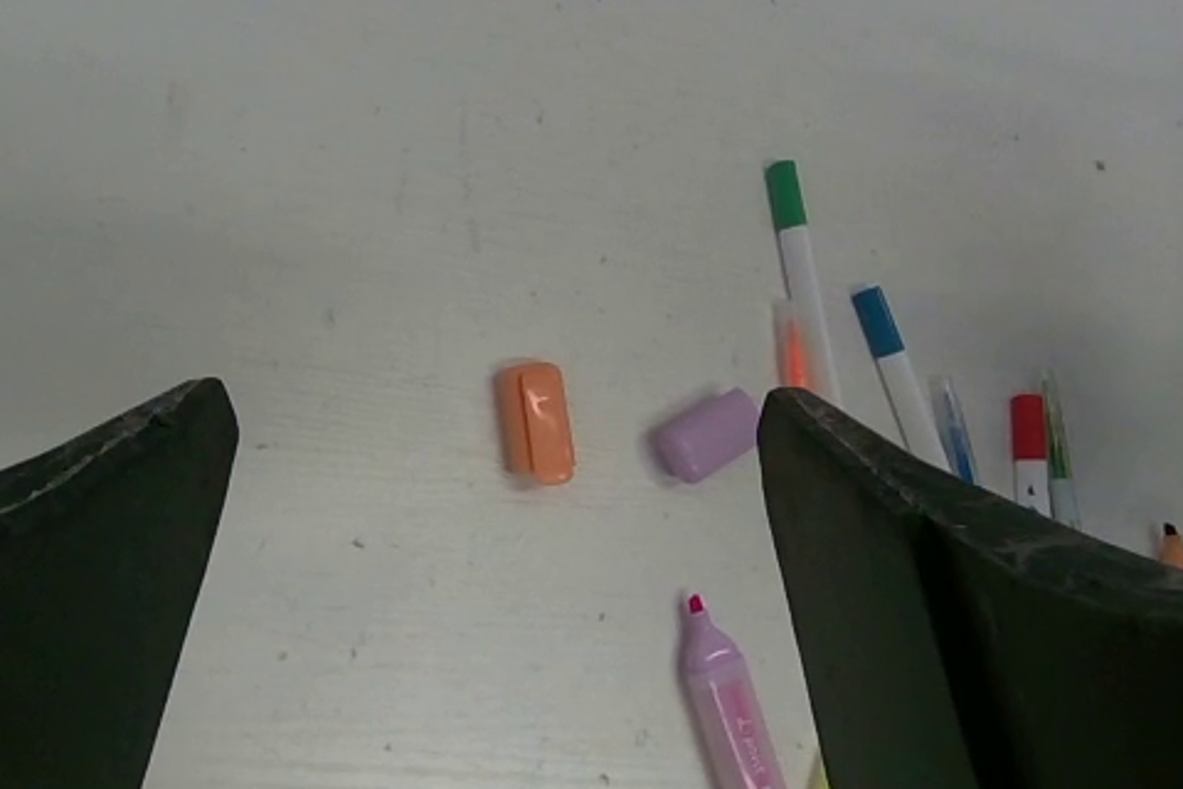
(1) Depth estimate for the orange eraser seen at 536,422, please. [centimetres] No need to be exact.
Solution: about 35cm
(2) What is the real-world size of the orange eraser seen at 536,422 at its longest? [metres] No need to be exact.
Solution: about 0.05m
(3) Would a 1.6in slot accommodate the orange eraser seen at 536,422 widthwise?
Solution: yes
